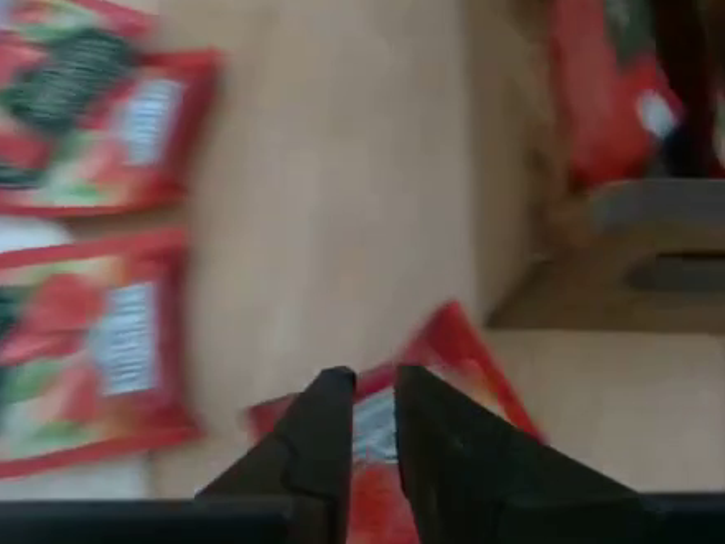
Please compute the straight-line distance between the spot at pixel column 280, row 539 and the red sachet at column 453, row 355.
About 4 inches.

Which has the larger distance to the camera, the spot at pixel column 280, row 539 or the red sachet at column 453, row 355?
The red sachet at column 453, row 355.

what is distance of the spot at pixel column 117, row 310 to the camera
About 5 inches.

